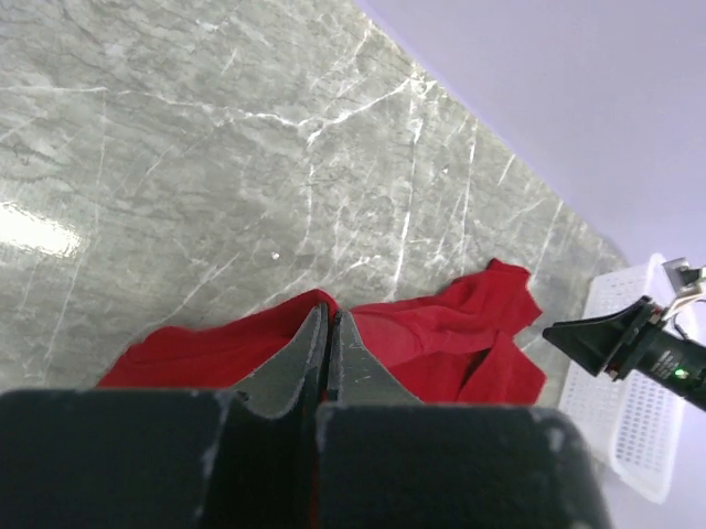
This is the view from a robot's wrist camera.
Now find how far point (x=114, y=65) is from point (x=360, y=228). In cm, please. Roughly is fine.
25

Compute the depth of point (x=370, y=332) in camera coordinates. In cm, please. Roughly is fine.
43

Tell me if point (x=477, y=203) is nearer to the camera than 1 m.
yes

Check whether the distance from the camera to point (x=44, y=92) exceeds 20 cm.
yes

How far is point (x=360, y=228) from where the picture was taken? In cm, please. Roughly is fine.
44

